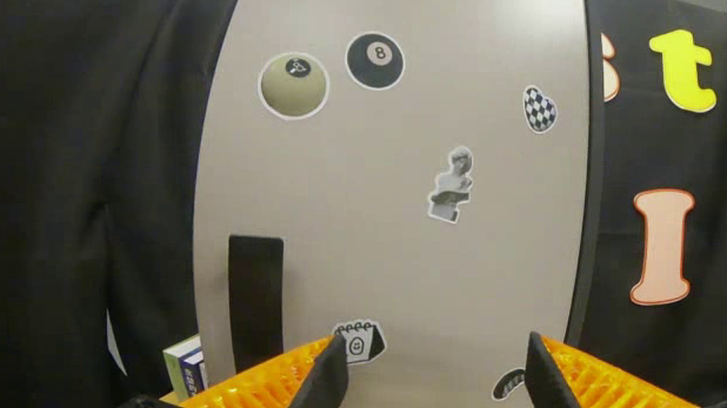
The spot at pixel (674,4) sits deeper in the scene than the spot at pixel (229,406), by 51.0 cm.
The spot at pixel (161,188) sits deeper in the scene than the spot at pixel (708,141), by 27.2 cm.
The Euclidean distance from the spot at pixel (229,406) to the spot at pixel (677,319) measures 87.7 cm.
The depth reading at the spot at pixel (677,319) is 58.7 cm.
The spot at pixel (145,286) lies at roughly 87.0 cm from the camera.
